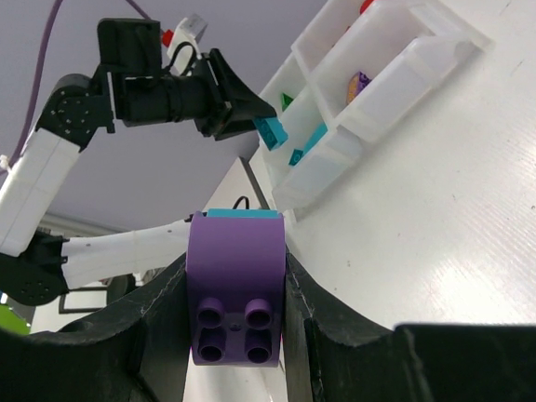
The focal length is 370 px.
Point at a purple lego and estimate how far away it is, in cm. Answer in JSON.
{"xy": [235, 254], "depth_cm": 11.6}
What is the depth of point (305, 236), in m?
0.595
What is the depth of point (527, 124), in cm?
36.2
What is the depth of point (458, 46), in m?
0.428
